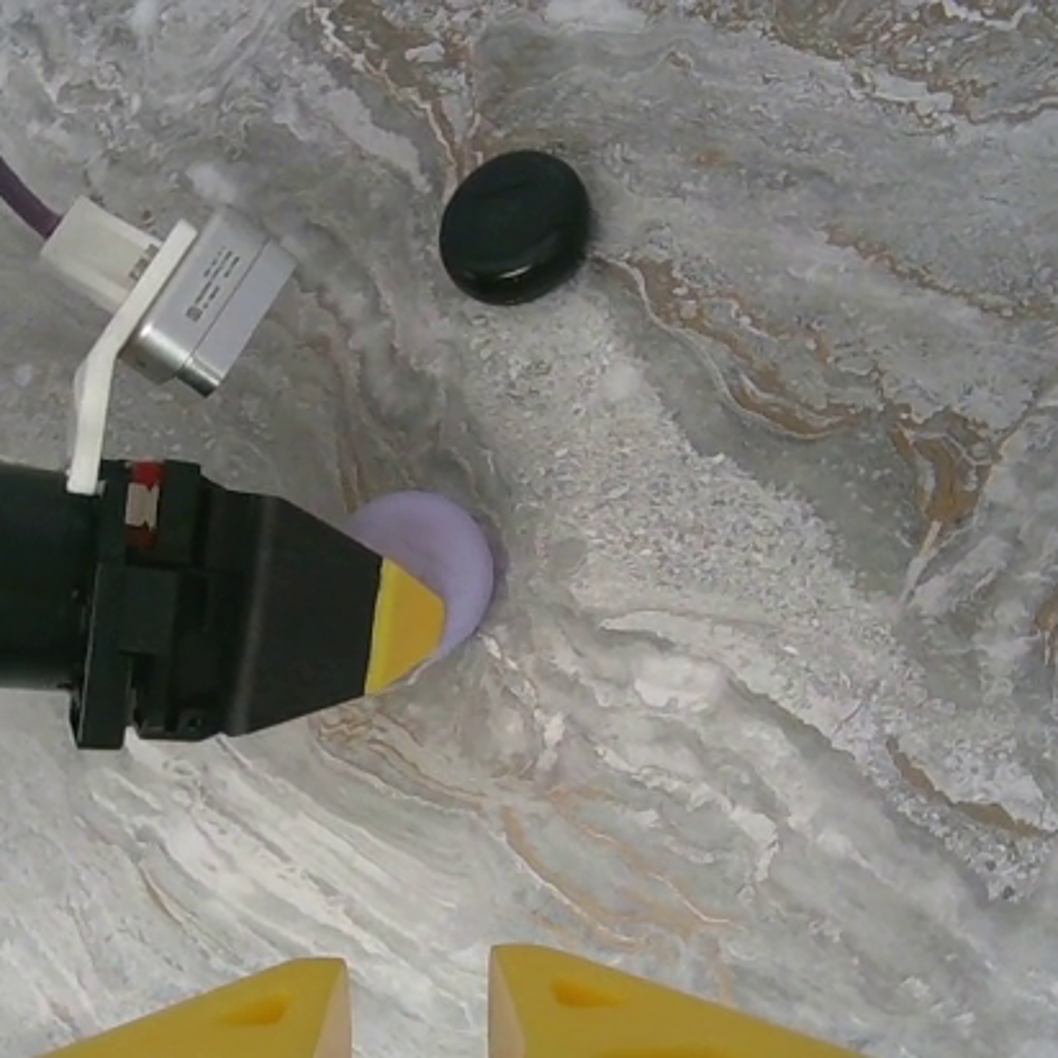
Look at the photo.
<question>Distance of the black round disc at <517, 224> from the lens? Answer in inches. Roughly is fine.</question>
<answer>about 12 in</answer>
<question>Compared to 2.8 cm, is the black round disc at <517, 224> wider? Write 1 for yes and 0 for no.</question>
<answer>1</answer>
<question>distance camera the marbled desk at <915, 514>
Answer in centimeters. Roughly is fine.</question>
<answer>about 26 cm</answer>
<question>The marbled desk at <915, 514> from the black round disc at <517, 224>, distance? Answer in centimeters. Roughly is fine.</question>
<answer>about 14 cm</answer>
